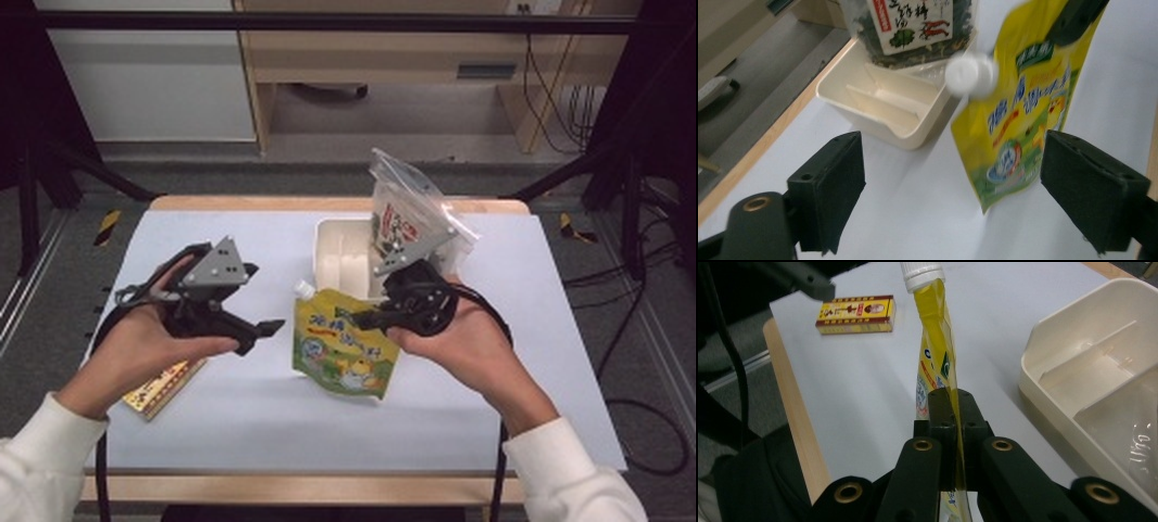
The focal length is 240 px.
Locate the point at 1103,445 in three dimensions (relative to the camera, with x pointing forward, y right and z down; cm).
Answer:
(25.3, 19.0, 5.8)

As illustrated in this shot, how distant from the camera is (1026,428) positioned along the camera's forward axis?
0.27 metres

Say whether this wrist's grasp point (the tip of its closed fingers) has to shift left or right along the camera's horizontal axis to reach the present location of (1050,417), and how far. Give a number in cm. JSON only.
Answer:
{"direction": "right", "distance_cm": 12.6}

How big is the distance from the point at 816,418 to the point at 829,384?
0.05 metres

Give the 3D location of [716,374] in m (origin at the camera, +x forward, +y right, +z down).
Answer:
(1.306, -1.175, -0.098)

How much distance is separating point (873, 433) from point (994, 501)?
24.5 cm

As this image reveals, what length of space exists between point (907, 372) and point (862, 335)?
0.11 meters

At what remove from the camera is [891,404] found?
31.0 centimetres

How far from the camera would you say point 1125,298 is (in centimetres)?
25.0

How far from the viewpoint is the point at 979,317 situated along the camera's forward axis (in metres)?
0.36

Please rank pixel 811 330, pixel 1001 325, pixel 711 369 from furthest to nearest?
1. pixel 711 369
2. pixel 811 330
3. pixel 1001 325

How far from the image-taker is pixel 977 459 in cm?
7.8

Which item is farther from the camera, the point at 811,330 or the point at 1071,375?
the point at 811,330

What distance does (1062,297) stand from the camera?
0.36 metres

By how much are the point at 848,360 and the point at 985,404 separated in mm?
210

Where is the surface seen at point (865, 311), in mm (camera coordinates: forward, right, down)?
(368, -97, -126)

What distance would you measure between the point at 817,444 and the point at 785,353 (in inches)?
7.34

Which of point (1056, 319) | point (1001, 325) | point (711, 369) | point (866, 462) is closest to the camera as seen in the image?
point (1056, 319)

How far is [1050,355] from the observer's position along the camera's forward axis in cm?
29.4

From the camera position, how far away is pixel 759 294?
1379 mm

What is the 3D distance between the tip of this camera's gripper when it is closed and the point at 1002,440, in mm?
43

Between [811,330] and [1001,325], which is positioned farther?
[811,330]

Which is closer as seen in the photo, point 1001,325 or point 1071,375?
point 1071,375

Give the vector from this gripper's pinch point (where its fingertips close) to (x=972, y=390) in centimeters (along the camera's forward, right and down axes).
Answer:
(19.3, 4.9, -0.8)

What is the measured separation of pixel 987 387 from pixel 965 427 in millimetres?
236

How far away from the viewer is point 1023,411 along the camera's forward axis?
0.930ft

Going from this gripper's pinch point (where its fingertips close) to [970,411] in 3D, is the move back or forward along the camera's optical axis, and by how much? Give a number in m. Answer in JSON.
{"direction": "back", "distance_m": 0.023}
